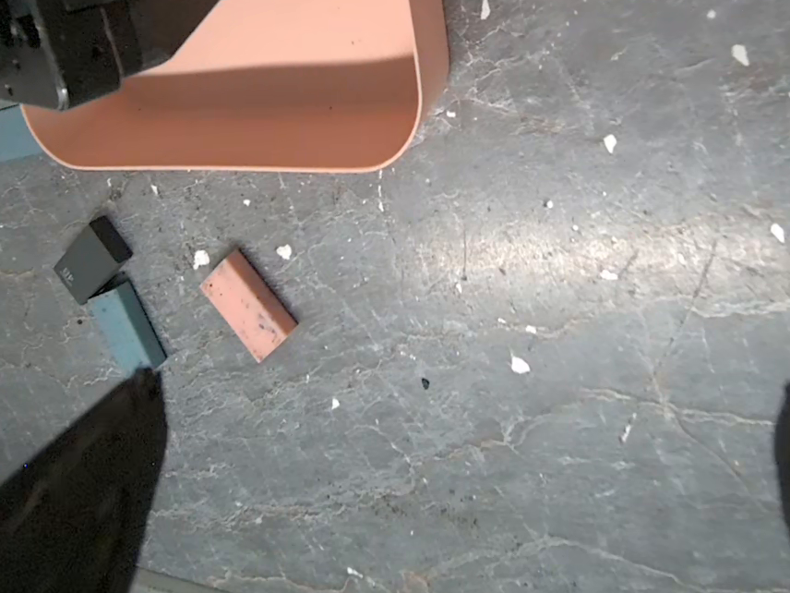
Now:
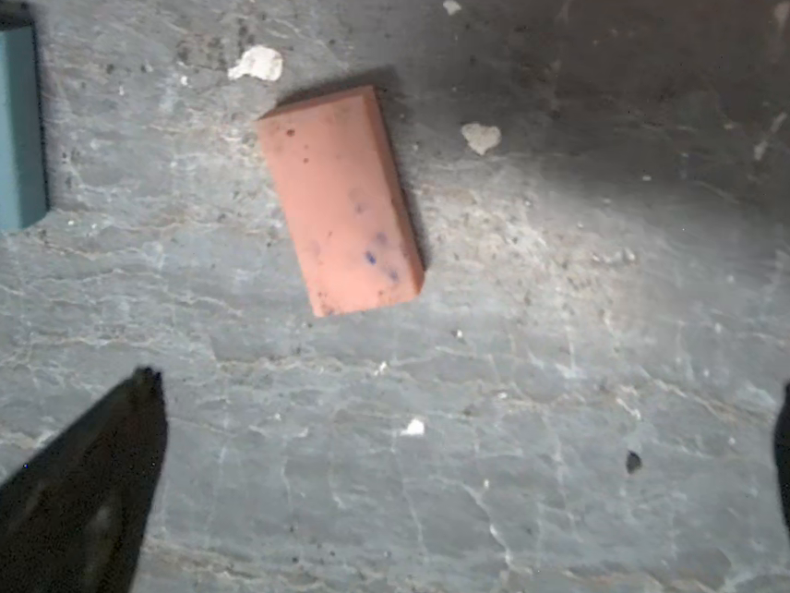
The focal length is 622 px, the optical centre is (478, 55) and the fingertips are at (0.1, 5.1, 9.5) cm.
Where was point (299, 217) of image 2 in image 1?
[232, 320]
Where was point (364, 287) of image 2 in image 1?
[267, 341]
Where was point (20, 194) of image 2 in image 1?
[148, 354]
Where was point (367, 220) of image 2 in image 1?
[252, 310]
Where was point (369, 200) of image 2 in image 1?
[248, 301]
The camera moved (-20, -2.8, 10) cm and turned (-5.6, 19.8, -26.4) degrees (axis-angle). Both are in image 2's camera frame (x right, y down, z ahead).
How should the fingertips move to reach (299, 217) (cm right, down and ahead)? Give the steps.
Same point in image 1: (232, 320)
Lens distortion: small
Corrected for the turn = (232, 320) rotated by (5.6, -19.8, 26.4) degrees = (-161, 90)
Shift in x = -161 - 299 = -460 px
Pixels from centre = -161 - 478 = -639 px
Depth = (focal length * move right - pixels from centre * move ahead) / shift = (622 * (-20) - (-639) * 10) / (-460) = (-12440 - (-6390)) / (-460) = -6050 / (-460) = 13.2 cm
Right of the camera ~ -3.8 cm
Down from the camera ~ 3.2 cm
Offset = (right, down, depth) - fingertips = (-3.8, 3.2, 13.2) - (0.1, 5.1, 9.5) = (-3.9, -1.9, 3.7) cm
Between the fingers? no
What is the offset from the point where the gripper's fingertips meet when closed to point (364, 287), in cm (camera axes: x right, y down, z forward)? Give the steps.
Same point in image 1: (267, 341)
Lens distortion: small
Corrected for the turn = (267, 341) rotated by (5.6, -19.8, 26.4) degrees = (-122, 129)
Shift in x = -122 - 364 = -486 px
Pixels from centre = -122 - 478 = -600 px
Depth = (focal length * move right - pixels from centre * move ahead) / shift = (622 * (-20) - (-600) * 10) / (-486) = (-12440 - (-6000)) / (-486) = -6440 / (-486) = 13.3 cm
Right of the camera ~ -2.4 cm
Down from the camera ~ 4.6 cm
Offset = (right, down, depth) - fingertips = (-2.4, 4.6, 13.3) - (0.1, 5.1, 9.5) = (-2.5, -0.5, 3.8) cm
Between the fingers? no
